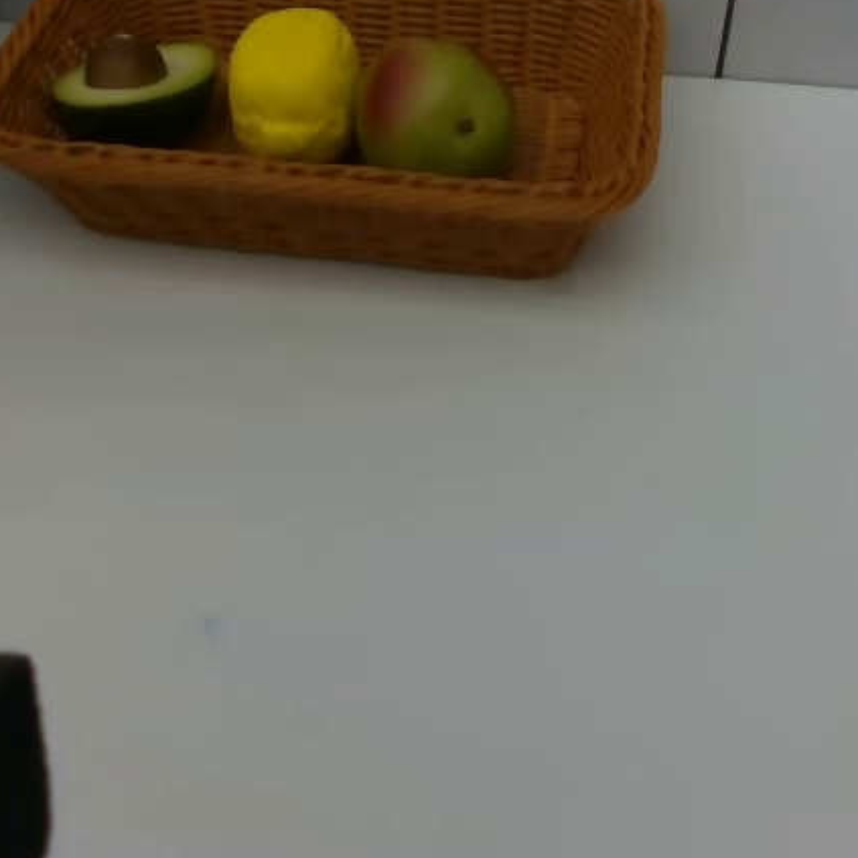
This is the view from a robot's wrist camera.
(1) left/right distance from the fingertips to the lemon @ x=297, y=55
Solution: left 86 millimetres
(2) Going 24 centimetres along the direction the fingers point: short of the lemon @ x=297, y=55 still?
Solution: yes
